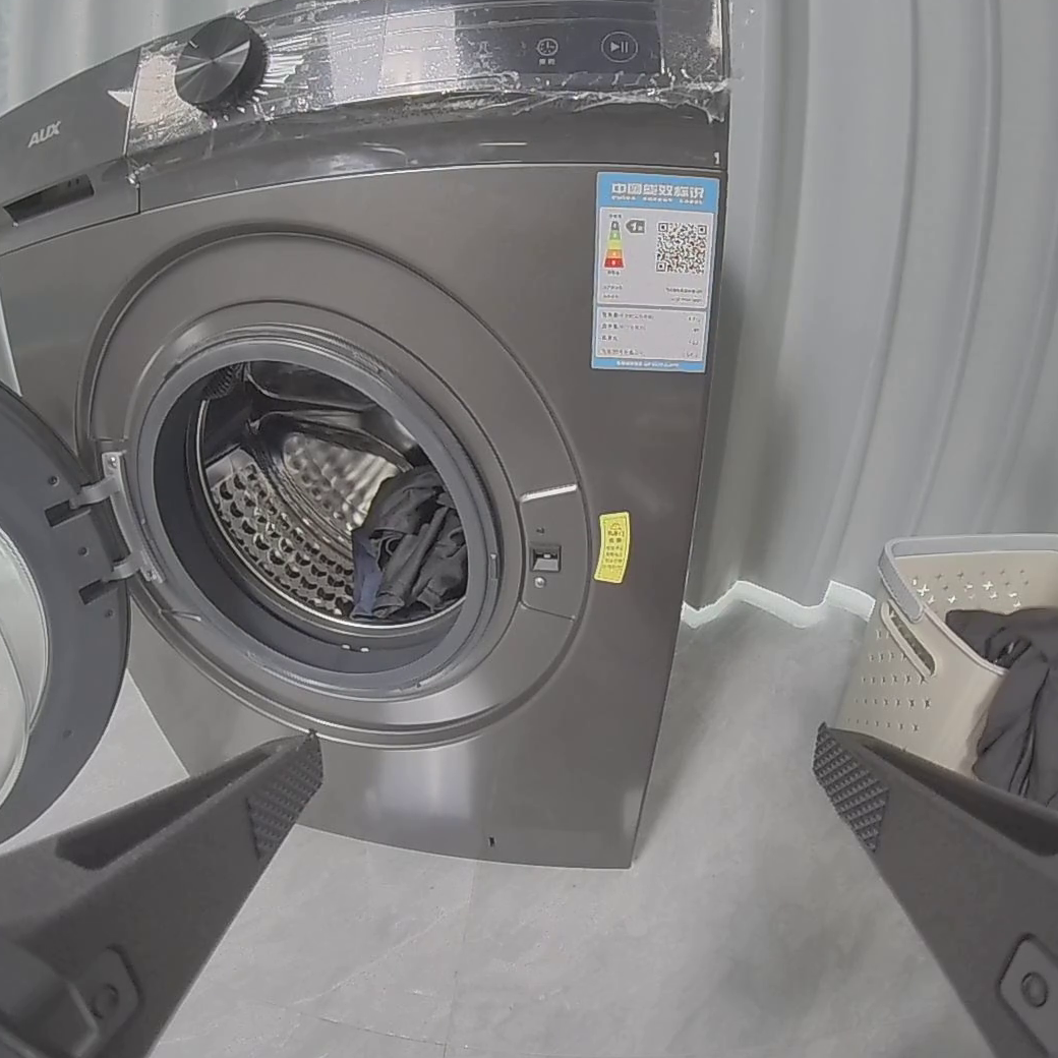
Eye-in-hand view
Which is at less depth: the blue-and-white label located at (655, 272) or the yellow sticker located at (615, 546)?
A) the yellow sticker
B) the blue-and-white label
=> B)
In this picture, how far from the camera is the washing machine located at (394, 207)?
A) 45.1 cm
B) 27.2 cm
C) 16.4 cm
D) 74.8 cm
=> B)
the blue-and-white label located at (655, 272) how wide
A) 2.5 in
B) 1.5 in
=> A)
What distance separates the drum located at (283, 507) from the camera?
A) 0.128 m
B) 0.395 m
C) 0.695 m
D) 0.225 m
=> C)
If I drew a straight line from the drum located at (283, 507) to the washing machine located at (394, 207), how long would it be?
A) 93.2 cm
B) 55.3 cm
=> B)
